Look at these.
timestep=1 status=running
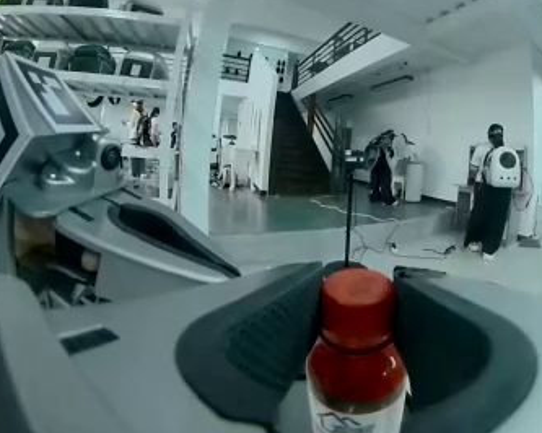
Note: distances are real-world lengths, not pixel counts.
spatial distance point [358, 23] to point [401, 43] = 3.7 ft
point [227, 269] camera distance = 0.5 ft
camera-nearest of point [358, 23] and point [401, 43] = point [358, 23]
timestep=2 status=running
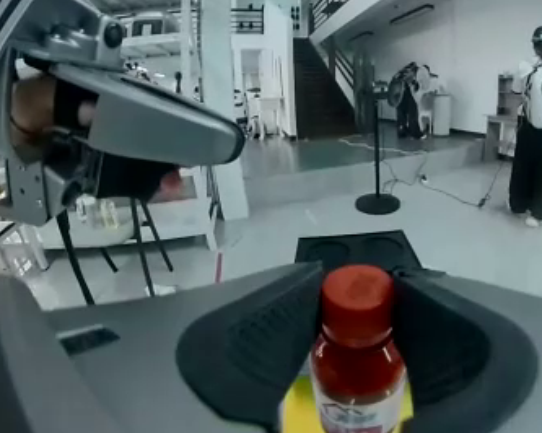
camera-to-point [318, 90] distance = 16.0 ft
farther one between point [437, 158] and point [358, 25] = point [358, 25]
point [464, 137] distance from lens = 9.8 ft
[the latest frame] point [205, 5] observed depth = 5.4 ft
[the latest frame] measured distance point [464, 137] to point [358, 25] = 12.7 ft
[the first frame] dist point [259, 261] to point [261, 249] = 0.4 ft
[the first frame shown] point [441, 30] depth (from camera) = 6.1 ft
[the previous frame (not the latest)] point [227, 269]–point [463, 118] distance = 14.3 ft
